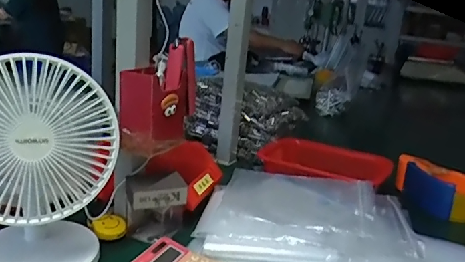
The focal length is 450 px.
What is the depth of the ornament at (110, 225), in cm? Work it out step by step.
Opposite edges: (90, 226), (126, 226)
Physical size ≈ 4.8 cm
Size in pixels = 126 - 90 = 36 px
Distance from the camera = focal length * physical size / size in pixels = 450 * 4.8 / 36 = 60.0 cm
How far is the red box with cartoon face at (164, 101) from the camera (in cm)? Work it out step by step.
Opposite edges: (170, 44), (170, 148)
Physical size ≈ 12.9 cm
Size in pixels = 148 - 44 = 104 px
Distance from the camera = focal length * physical size / size in pixels = 450 * 12.9 / 104 = 55.8 cm
